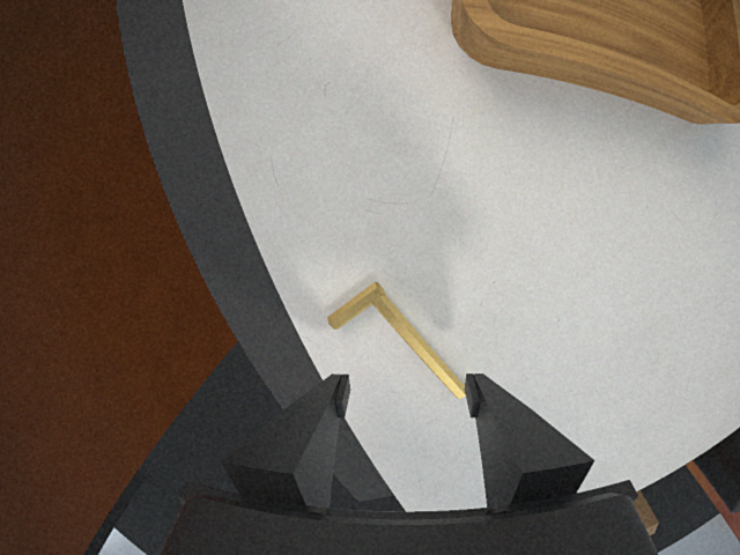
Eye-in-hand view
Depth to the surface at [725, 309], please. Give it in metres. roughly 0.10 m
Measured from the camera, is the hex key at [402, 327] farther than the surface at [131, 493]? no
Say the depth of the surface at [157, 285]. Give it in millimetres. roughly 463 mm
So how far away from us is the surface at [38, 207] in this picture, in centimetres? roughly 27 cm
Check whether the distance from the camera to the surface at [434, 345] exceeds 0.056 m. yes
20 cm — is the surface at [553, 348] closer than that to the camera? yes
